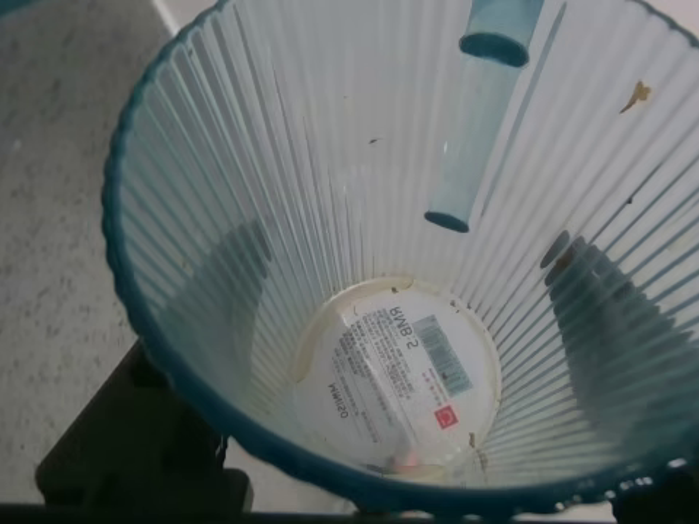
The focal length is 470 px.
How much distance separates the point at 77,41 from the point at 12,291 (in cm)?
12.2

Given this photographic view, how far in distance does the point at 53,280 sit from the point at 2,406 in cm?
6.1

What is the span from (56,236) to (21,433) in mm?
94

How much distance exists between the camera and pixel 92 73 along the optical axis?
238mm

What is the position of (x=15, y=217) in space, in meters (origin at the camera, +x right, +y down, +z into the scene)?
(-0.148, -0.020, 0.212)

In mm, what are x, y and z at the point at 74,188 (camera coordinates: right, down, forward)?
(-135, -36, 236)

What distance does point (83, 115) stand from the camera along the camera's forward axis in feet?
0.774

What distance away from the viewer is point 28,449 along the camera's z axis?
0.228 metres

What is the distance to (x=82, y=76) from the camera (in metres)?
0.234

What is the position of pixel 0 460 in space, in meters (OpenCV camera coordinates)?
(-0.160, 0.091, 0.219)

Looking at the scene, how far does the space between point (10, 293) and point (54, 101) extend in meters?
0.090

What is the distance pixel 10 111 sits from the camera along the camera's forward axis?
206 millimetres

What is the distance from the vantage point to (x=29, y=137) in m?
0.215

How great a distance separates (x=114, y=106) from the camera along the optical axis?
24.8 cm

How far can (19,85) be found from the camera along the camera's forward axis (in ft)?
0.684

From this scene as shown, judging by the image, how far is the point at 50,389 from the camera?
234 millimetres
